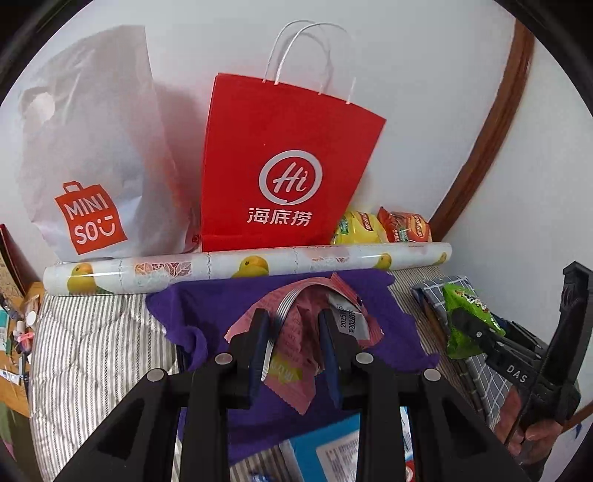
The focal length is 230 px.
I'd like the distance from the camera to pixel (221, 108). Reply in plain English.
Pixel (221, 108) is at a depth of 190 millimetres.
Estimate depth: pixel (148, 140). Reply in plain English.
The photo places pixel (148, 140) at a depth of 184 millimetres.
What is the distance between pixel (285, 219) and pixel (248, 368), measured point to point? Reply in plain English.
Pixel (285, 219) and pixel (248, 368) are 281 millimetres apart.
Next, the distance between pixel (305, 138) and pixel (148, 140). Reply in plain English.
Pixel (305, 138) and pixel (148, 140) sit about 180 millimetres from each other.
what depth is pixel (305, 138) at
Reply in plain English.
The camera is separated from pixel (305, 138) by 244 millimetres.
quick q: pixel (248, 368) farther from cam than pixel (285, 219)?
nope
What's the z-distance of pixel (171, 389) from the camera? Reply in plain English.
The photo places pixel (171, 389) at a depth of 61 millimetres.
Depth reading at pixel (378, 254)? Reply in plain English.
The distance between the lens and pixel (378, 254) is 393 millimetres.
